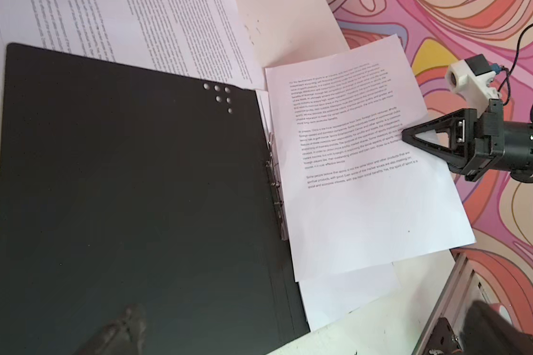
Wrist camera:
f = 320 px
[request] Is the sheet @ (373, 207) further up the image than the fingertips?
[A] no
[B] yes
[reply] B
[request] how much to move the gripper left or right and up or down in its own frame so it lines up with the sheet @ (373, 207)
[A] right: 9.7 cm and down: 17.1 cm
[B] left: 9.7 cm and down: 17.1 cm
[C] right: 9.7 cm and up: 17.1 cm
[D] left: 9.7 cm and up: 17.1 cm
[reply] A
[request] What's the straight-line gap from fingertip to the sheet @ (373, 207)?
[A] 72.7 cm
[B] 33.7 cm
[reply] B
